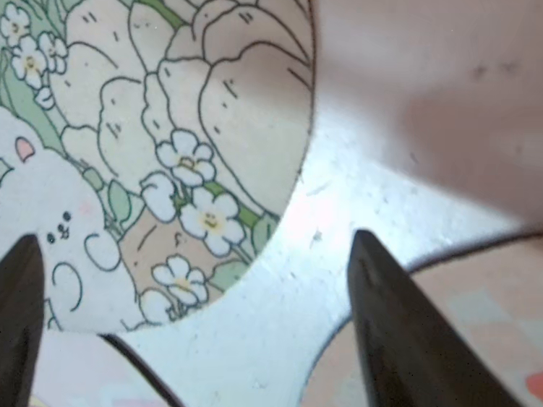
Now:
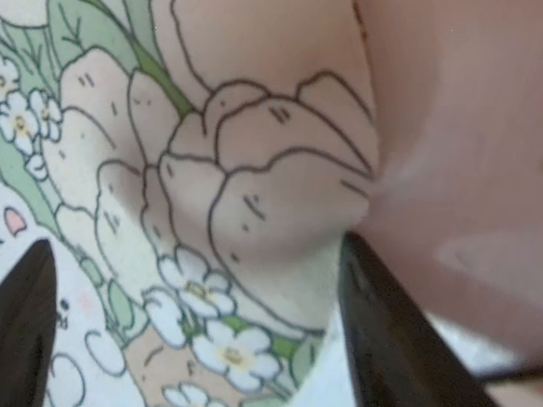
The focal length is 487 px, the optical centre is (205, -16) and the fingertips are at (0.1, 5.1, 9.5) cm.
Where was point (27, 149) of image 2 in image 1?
[36, 84]
